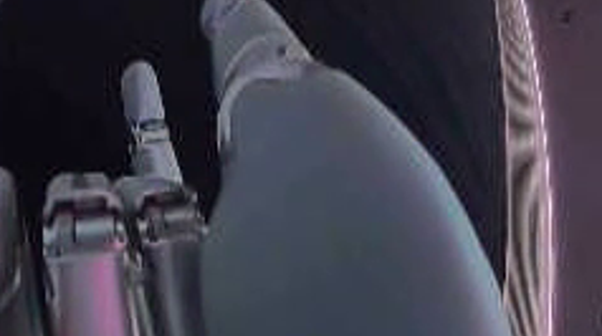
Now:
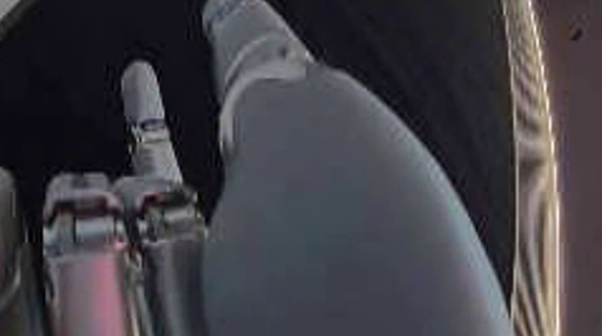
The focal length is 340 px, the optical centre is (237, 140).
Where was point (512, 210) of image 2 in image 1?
[503, 198]
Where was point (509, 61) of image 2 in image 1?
[500, 49]
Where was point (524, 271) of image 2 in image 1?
[516, 256]
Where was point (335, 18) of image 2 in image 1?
[322, 5]
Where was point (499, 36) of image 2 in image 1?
[489, 22]
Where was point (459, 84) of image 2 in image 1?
[448, 70]
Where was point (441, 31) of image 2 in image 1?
[430, 17]
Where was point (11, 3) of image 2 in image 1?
out of view
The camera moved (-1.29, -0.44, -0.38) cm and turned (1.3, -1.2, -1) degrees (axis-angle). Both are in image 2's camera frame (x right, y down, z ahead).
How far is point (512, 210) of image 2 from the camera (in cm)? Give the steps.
In image 1: (503, 198)
Lens distortion: too large to triangulate
Depth by eye ≈ 124.8 cm
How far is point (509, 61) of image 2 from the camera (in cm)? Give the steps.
In image 1: (500, 49)
Lens distortion: too large to triangulate
Depth by eye ≈ 159.8 cm
